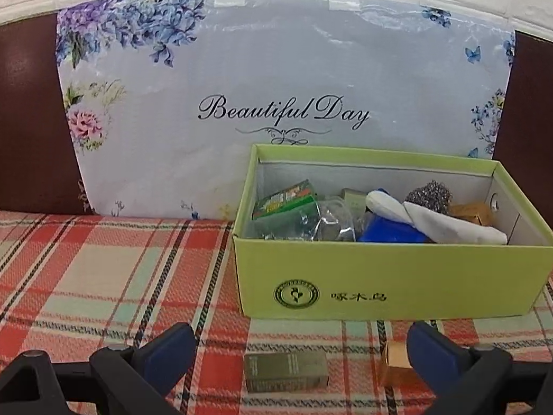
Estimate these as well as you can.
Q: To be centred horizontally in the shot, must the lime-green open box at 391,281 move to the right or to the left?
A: left
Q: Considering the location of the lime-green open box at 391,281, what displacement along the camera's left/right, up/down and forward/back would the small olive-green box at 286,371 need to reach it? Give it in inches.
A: right 3.2 inches, up 2.4 inches, forward 1.4 inches
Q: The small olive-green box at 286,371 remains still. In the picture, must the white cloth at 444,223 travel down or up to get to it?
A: down
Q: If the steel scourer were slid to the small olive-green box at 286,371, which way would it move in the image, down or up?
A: down
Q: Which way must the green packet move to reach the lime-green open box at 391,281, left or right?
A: right
